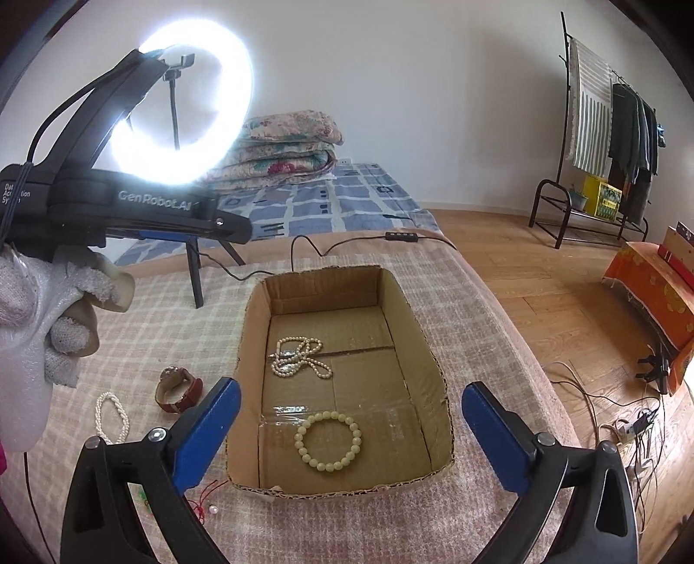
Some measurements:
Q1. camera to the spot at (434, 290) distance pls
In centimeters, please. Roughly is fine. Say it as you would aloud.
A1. Forty centimetres

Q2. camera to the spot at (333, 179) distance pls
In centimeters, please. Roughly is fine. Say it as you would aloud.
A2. One hundred ten centimetres

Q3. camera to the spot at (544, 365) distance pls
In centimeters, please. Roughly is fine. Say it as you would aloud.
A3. Sixty-six centimetres

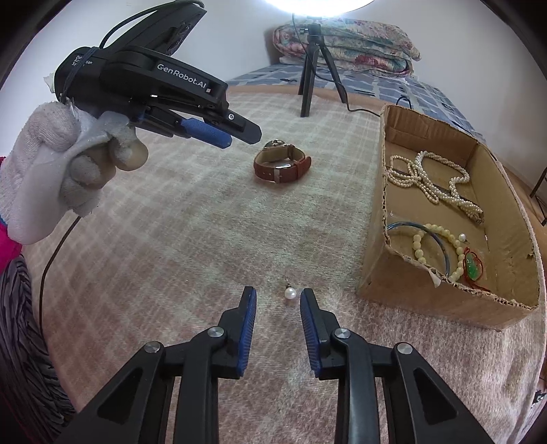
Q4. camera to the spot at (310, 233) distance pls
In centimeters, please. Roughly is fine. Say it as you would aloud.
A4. Eighteen centimetres

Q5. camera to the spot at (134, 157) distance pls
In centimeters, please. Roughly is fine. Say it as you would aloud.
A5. Twelve centimetres

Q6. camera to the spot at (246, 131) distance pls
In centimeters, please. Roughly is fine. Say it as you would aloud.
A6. Sixteen centimetres

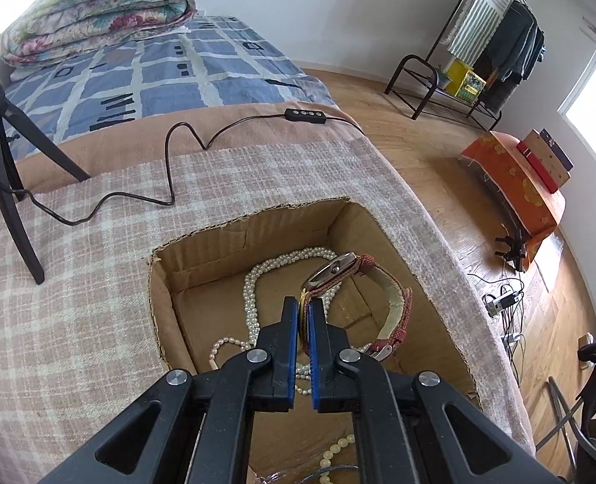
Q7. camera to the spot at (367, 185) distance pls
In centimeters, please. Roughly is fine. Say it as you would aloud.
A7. Thirty-three centimetres

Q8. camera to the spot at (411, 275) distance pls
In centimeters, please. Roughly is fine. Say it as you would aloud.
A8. Eighteen centimetres

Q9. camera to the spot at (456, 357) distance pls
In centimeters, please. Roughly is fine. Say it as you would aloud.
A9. Sixteen centimetres

